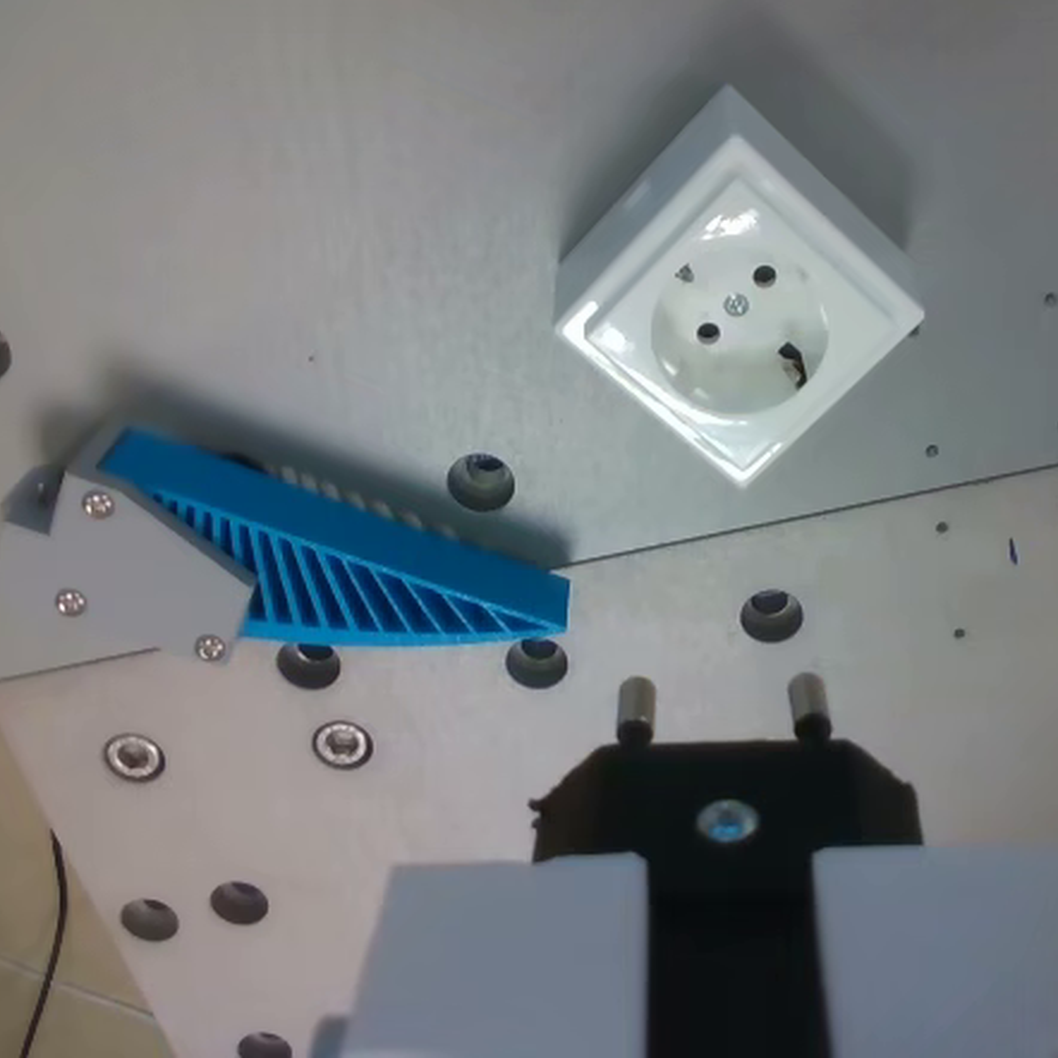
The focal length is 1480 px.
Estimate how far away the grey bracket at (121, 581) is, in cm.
35.8
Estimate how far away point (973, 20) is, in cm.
33.9
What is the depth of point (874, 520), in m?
0.402
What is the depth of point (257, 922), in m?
0.472
